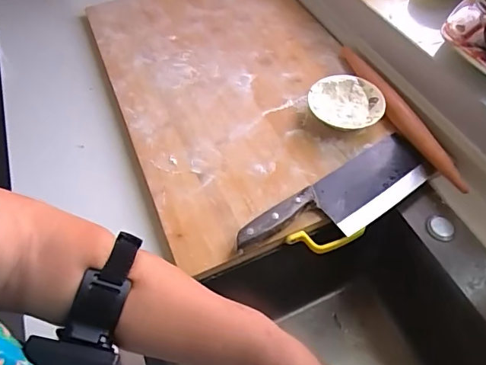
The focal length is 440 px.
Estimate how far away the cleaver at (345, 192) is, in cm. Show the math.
Opposite edges: (238, 248), (408, 142)
Physical size: about 25.8 cm
Size in the image = sqrt((408 - 238)^2 + (248 - 142)^2) = 200 px
Depth = focal length * physical size / size in the image = 440 * 25.8 / 200 = 56.8 cm
